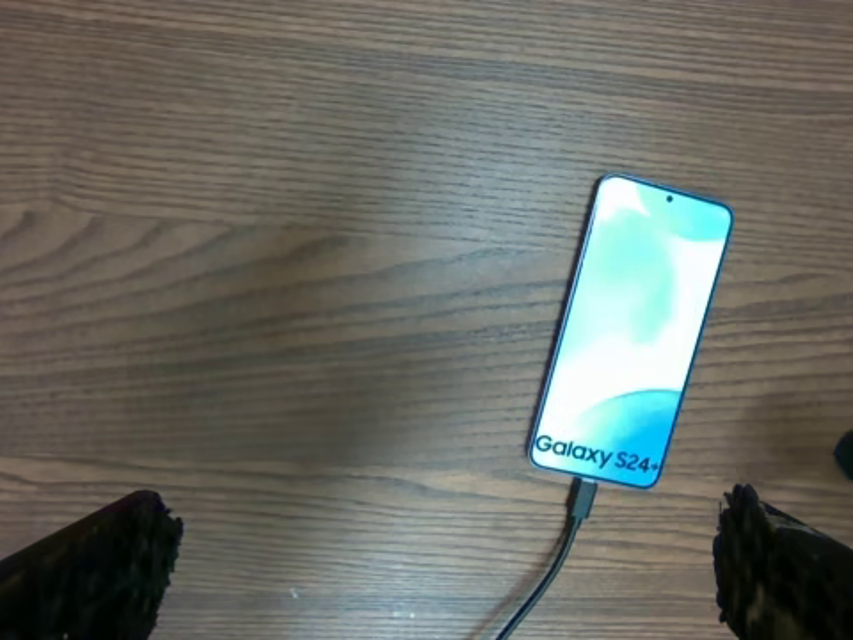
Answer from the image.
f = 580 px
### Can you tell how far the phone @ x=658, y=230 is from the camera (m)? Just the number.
0.299

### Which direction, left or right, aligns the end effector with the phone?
right

